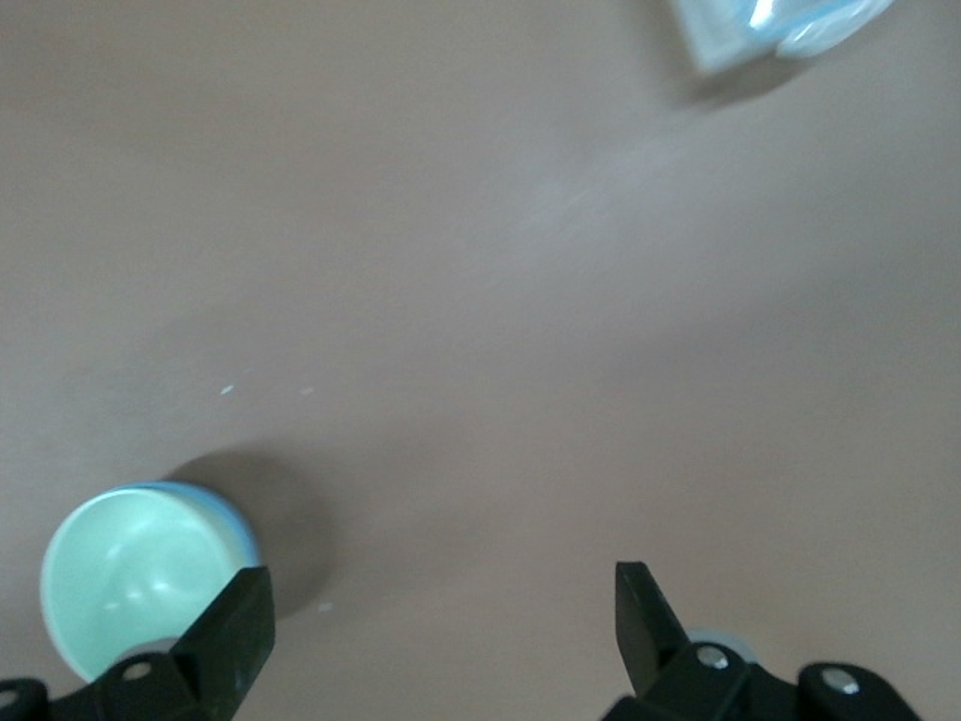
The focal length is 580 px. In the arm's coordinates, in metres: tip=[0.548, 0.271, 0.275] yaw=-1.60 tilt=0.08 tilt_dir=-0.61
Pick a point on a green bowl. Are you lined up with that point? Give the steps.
Green bowl: pixel (126, 583)
Where the gripper would land: (450, 424)
Gap right in the picture: about -0.234 m
Gap up in the picture: about -0.107 m
Picture right, in the arm's axes = (cos(yaw), sin(yaw)) = (cos(-1.60), sin(-1.60)) = (-0.029, -1.000)
Picture up, in the arm's axes = (-sin(yaw), cos(yaw)) = (1.000, -0.029)
Move = gap right * picture right + gap up * picture up = -0.234 * (-0.029, -1.000) + (-0.107) * (1.000, -0.029) = (-0.100, 0.237) m
Goal = tip + move = (0.548, 0.271) + (-0.100, 0.237) = (0.448, 0.508) m
Length of the move = sqrt((-0.100)^2 + 0.237^2) = 0.257 m
Lined up (within 0.02 m)? 0.257 >= 0.02, so no
